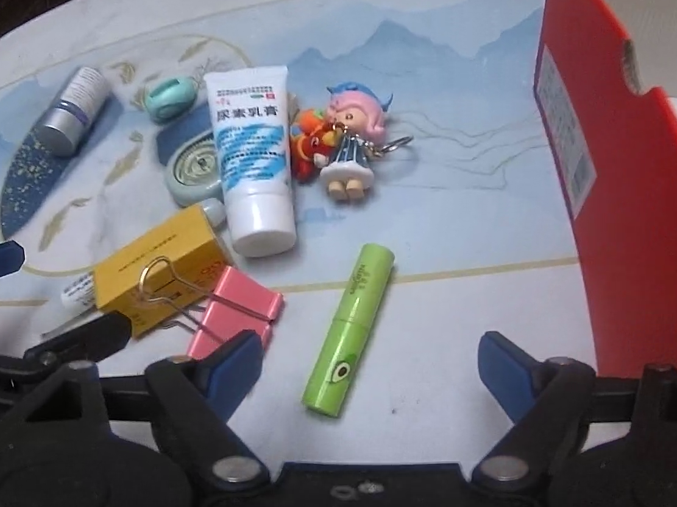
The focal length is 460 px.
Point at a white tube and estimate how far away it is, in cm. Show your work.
Location: (248, 101)
Edge pixels: (218, 166), (288, 158)
Size in the image = √((288 − 218)² + (166 − 158)²) = 70 px
Actual size ≈ 3.7 cm
Depth = focal length × actual size / size in the image = 460 × 3.7 / 70 = 24.3 cm
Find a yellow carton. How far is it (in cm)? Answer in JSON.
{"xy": [187, 238], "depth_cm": 20.4}
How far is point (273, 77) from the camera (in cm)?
26.2
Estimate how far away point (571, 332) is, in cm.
19.7
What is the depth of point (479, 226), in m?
0.231
